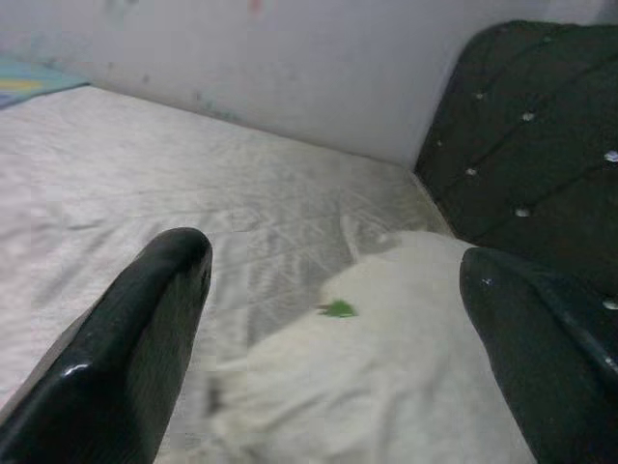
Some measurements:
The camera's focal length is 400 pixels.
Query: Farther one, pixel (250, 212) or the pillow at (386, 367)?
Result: Pixel (250, 212).
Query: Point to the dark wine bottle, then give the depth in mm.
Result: This photo doesn't show any dark wine bottle.
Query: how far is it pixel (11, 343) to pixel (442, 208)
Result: 1057 mm.
